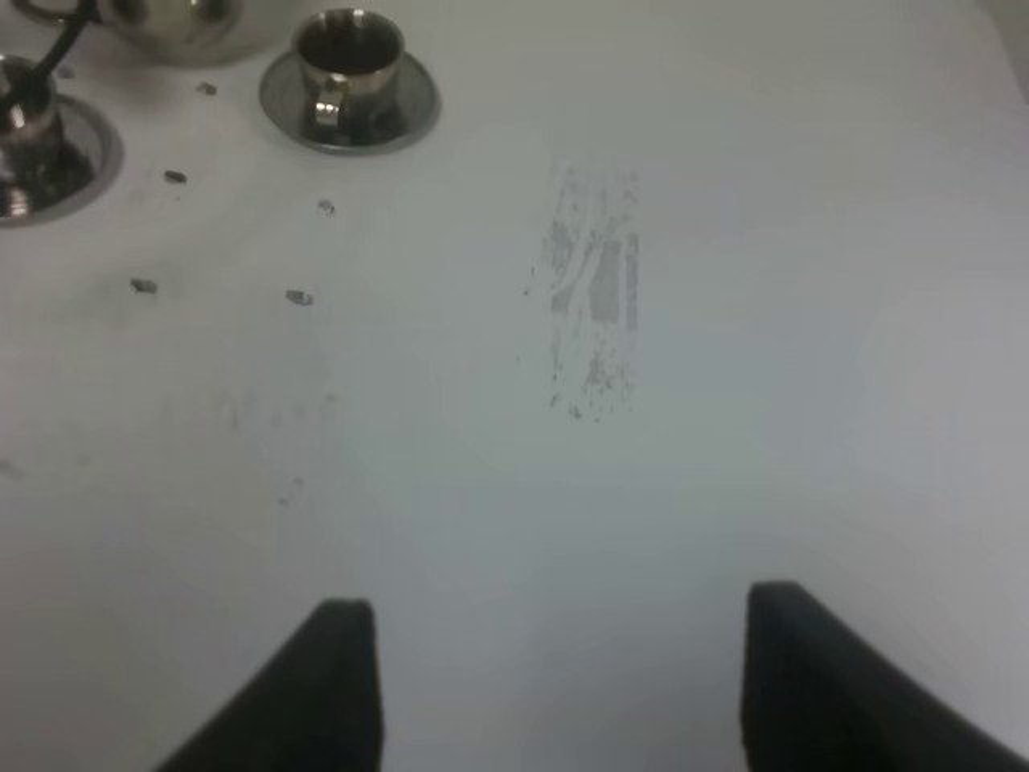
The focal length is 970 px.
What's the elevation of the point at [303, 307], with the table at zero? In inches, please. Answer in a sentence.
The point at [303, 307] is 0.0in above the table.

